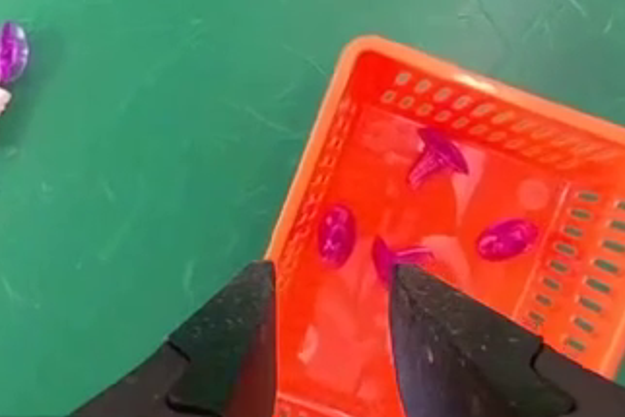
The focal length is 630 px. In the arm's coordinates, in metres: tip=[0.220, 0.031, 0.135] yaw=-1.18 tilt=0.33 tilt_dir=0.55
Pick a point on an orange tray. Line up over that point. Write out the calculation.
Orange tray: at (622, 214)
Where the gripper would land: (324, 220)
Gap right in the picture: about 0.099 m
Gap up in the picture: about 0.005 m
Picture right, in the arm's axes = (cos(yaw), sin(yaw)) = (cos(-1.18), sin(-1.18)) = (0.381, -0.925)
Picture up, in the arm's axes = (-sin(yaw), cos(yaw)) = (0.925, 0.381)
Move = gap right * picture right + gap up * picture up = 0.099 * (0.381, -0.925) + 0.005 * (0.925, 0.381) = (0.042, -0.090) m
Goal = tip + move = (0.220, 0.031) + (0.042, -0.090) = (0.262, -0.059) m
Length of the move = sqrt(0.042^2 + (-0.090)^2) = 0.099 m
Lined up before the move (within 0.02 m)? 0.099 >= 0.02, so no
